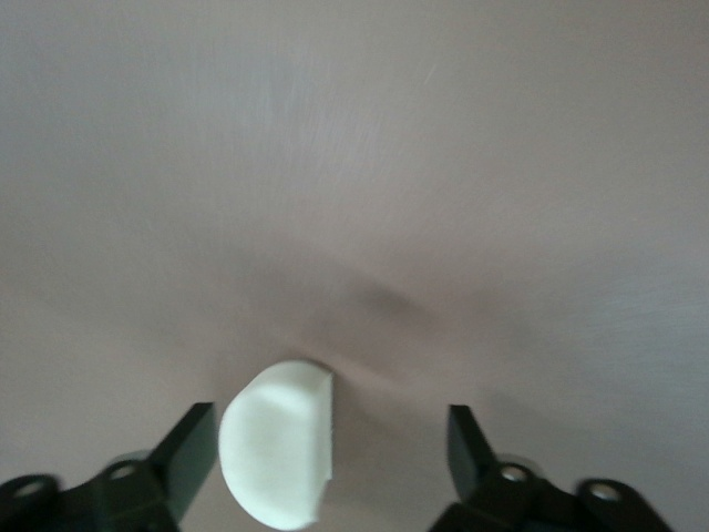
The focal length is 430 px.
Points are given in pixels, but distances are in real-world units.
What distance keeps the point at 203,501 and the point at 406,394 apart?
0.388 feet

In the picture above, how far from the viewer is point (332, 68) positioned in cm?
16.8

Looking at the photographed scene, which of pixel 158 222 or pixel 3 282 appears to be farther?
pixel 3 282

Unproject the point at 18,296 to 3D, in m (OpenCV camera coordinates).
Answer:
(-0.169, 0.013, 0.211)

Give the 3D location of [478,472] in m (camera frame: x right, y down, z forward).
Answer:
(0.033, 0.055, 0.116)

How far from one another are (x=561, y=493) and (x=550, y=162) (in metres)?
0.112

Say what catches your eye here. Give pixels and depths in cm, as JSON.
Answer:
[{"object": "pale bun", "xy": [276, 444], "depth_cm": 16.6}]

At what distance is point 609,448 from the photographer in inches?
6.74

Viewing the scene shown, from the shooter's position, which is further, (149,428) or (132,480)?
(149,428)

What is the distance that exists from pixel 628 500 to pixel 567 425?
0.269 feet

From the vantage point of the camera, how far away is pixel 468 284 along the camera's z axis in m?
0.171

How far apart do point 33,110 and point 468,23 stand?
193mm

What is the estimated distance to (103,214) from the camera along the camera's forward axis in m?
0.196

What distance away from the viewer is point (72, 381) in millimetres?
213

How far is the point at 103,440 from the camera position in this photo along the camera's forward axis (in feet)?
0.706

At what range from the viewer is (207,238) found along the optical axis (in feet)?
0.618

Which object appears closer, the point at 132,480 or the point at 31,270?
the point at 132,480

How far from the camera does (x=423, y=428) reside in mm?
184
